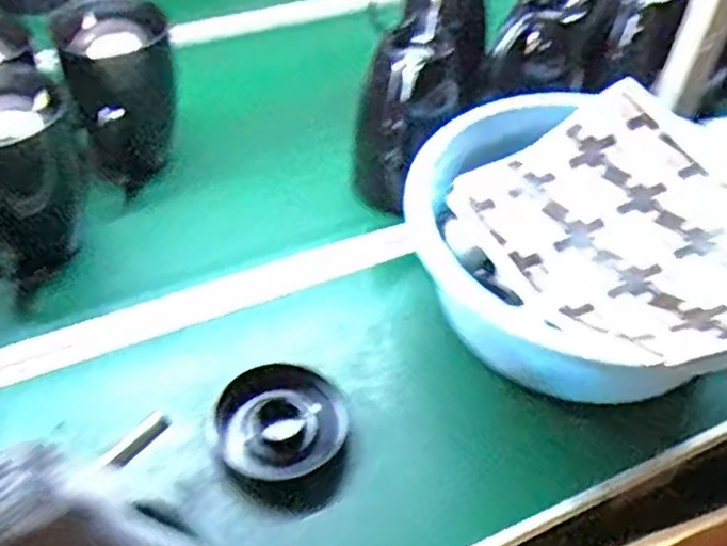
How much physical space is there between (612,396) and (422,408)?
0.594 feet

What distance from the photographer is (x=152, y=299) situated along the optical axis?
0.782 metres

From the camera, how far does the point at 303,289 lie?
80.7cm

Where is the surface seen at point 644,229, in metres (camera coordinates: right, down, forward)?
(0.285, -0.044, 0.751)

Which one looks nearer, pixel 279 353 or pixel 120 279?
pixel 279 353

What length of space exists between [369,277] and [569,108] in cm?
29.8

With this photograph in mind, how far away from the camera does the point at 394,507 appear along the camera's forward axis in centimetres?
67.5

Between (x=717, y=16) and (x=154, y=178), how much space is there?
2.206 feet

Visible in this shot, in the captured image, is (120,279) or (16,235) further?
(120,279)

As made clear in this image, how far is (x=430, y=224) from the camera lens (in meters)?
0.778

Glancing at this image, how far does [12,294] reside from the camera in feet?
2.698

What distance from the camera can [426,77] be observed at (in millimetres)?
821

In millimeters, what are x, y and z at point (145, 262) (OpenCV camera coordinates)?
(-271, -13, 921)

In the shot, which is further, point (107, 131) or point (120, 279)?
point (120, 279)

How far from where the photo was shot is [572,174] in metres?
0.809

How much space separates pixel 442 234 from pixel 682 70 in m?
0.351

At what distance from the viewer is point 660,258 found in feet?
2.360

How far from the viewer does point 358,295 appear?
799mm

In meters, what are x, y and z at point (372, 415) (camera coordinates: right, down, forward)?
(0.009, 0.137, 0.712)

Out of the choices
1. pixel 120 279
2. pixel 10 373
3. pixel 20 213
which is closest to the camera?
pixel 10 373

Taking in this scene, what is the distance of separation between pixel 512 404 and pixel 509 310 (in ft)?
0.333

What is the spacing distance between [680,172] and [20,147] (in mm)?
671

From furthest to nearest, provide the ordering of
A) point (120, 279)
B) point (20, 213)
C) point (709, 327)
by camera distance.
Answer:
point (120, 279), point (20, 213), point (709, 327)
